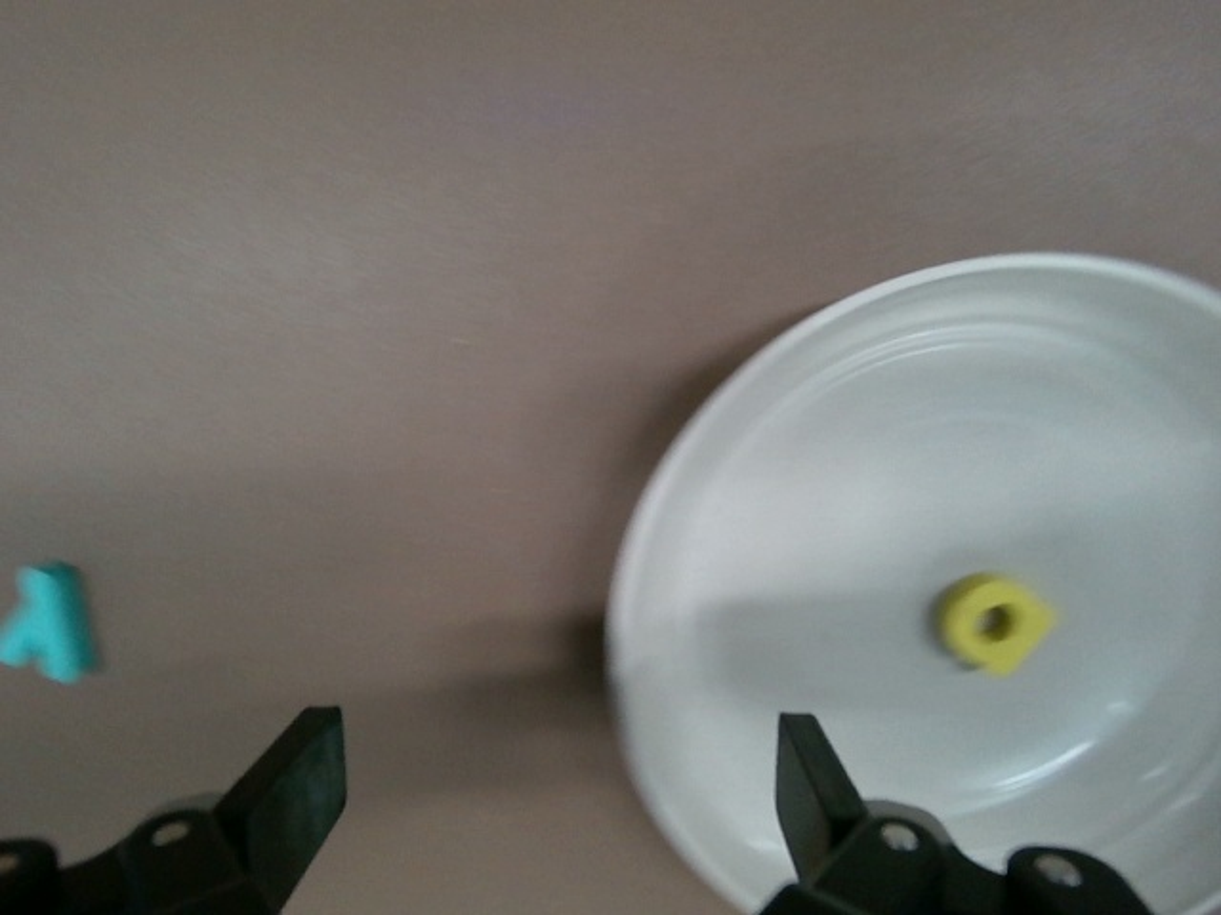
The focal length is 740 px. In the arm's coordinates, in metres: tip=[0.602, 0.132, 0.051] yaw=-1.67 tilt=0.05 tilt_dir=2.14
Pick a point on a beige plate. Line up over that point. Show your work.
Beige plate: pixel (859, 496)
Going straight down, the gripper lands at: (584, 634)
Offset right in the picture ≈ 0.077 m
Offset up in the picture ≈ 0.042 m
Picture right, in the arm's axes = (cos(yaw), sin(yaw)) = (cos(-1.67), sin(-1.67)) = (-0.099, -0.995)
Picture up, in the arm's axes = (-sin(yaw), cos(yaw)) = (0.995, -0.099)
Move = offset right * picture right + offset up * picture up = 0.077 * (-0.099, -0.995) + 0.042 * (0.995, -0.099) = (0.034, -0.081) m
Target = tip + move = (0.602, 0.132) + (0.034, -0.081) = (0.636, 0.051) m
Length of the move = sqrt(0.034^2 + (-0.081)^2) = 0.088 m
Lined up before the move (within 0.02 m)? 0.088 >= 0.02, so no
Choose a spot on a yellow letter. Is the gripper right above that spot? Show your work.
Yellow letter: pixel (993, 622)
Going straight down, the gripper lands at: (584, 634)
Offset right in the picture ≈ 0.117 m
Offset up in the picture ≈ 0.004 m
Picture right, in the arm's axes = (cos(yaw), sin(yaw)) = (cos(-1.67), sin(-1.67)) = (-0.099, -0.995)
Picture up, in the arm's axes = (-sin(yaw), cos(yaw)) = (0.995, -0.099)
Move = offset right * picture right + offset up * picture up = 0.117 * (-0.099, -0.995) + 0.004 * (0.995, -0.099) = (-0.008, -0.117) m
Target = tip + move = (0.602, 0.132) + (-0.008, -0.117) = (0.594, 0.015) m
Length of the move = sqrt((-0.008)^2 + (-0.117)^2) = 0.117 m
Lined up (within 0.02 m)? 0.117 >= 0.02, so no
